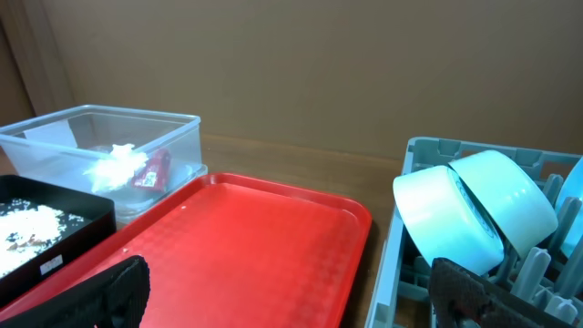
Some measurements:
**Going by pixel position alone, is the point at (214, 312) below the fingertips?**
yes

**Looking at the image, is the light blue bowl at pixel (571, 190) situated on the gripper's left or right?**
right

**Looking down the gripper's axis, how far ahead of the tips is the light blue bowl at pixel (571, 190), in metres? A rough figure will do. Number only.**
0.22

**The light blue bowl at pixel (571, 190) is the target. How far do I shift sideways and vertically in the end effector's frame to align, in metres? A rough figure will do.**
right: 0.32, down: 0.10

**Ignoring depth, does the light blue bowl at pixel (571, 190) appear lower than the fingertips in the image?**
no

